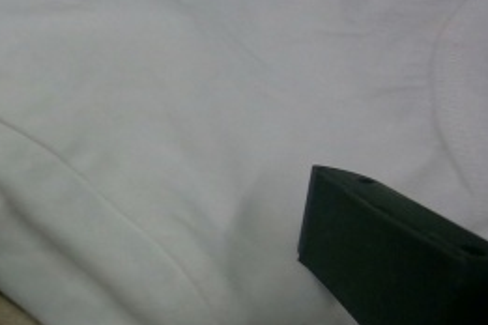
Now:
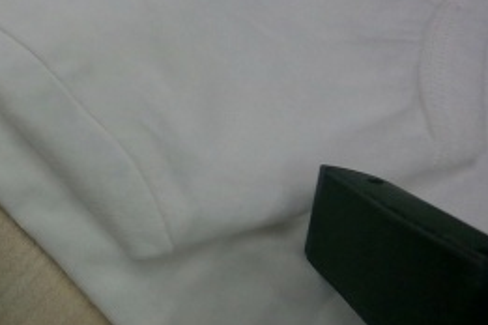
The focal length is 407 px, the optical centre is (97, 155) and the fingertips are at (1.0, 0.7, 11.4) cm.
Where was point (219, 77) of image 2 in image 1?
[241, 151]
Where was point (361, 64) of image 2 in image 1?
[378, 117]
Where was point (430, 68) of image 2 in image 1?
[446, 114]
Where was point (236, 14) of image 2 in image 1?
[245, 80]
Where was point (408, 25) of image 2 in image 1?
[412, 69]
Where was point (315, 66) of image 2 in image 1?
[333, 125]
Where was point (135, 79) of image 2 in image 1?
[158, 164]
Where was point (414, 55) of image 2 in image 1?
[426, 101]
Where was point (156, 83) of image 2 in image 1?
[179, 166]
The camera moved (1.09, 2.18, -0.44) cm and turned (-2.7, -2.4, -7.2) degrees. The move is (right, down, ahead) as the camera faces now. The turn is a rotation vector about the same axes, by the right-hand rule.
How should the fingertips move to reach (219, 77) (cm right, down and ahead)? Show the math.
Match in image 1: (241, 151)
Lens distortion: small
With the camera's turn undone = (241, 151) rotated by (2.7, 2.4, 7.2) degrees = (261, 151)
Disparity in y = 151 - 77 = 74 px
Pixels from centre = 151 - 155 = -4 px
Depth = (focal length × move down - pixels from centre × move ahead) / disparity = (407 × 2.18 - (-4) × (-0.44)) / 74 = (887.26 - 1.76) / 74 = 885.5 / 74 = 12.0 cm
Right of the camera = (x - centre x) × depth / focal length = (219 - 97) × 12.0 / 407 = 3.6 cm
Down from the camera = (y - centre y) × depth / focal length = (77 - 155) × 12.0 / 407 = -2.3 cm
From the fingertips = (right, down, depth) - fingertips = (3.6, -2.3, 12.0) - (1.0, 0.7, 11.4) = (2.6, -3.0, 0.6) cm
Between the fingers? no
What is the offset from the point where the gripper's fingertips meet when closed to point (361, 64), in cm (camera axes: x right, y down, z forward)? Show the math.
Match in image 1: (378, 117)
Lens distortion: small
With the camera's turn undone = (378, 117) rotated by (2.7, 2.4, 7.2) degrees = (409, 134)
Disparity in y = 134 - 64 = 70 px
Pixels from centre = 134 - 155 = -21 px
Depth = (focal length × move down - pixels from centre × move ahead) / disparity = (407 × 2.18 - (-21) × (-0.44)) / 70 = (887.26 - 9.24) / 70 = 878.02 / 70 = 12.5 cm
Right of the camera = (x - centre x) × depth / focal length = (361 - 97) × 12.5 / 407 = 8.1 cm
Down from the camera = (y - centre y) × depth / focal length = (64 - 155) × 12.5 / 407 = -2.8 cm
From the fingertips = (right, down, depth) - fingertips = (8.1, -2.8, 12.5) - (1.0, 0.7, 11.4) = (7.1, -3.5, 1.1) cm
Between the fingers? no
